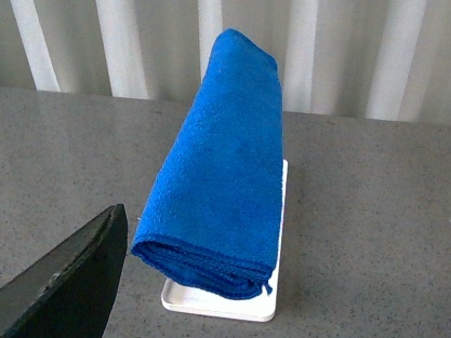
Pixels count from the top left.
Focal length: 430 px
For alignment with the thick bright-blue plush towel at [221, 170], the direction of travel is left.
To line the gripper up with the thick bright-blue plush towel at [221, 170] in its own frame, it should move 3.8 centimetres left and 12.5 centimetres down.
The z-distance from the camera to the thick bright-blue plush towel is 33.8 centimetres.
